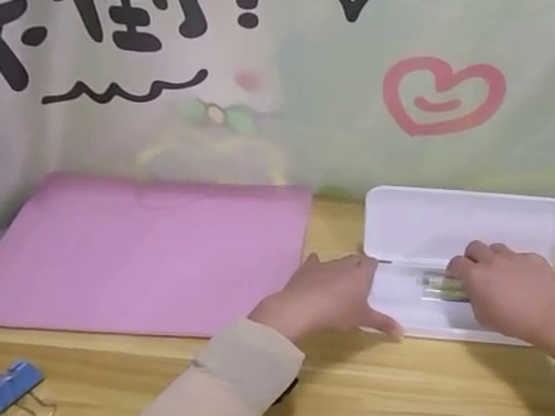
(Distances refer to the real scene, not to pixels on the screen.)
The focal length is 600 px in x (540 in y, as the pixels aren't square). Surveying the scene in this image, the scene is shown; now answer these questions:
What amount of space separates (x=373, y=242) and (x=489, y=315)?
0.162 metres

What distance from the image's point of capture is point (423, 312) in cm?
57.2

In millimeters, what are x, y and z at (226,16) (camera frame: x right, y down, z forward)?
(-43, -192, 582)

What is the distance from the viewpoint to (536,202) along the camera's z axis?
56.7cm

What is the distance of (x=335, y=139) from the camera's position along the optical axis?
673mm

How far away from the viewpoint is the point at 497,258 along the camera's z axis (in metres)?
0.521

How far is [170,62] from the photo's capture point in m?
0.636

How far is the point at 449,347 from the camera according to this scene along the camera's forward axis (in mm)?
549

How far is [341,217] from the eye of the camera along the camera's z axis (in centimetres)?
72.0

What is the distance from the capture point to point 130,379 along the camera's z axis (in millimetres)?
570

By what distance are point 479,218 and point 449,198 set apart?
0.125ft

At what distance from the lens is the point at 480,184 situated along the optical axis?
2.202ft

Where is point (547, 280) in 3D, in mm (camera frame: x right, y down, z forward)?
(228, 67, 478)

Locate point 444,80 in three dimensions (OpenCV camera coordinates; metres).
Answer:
(0.163, -0.137, 0.581)

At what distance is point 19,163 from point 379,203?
391 millimetres
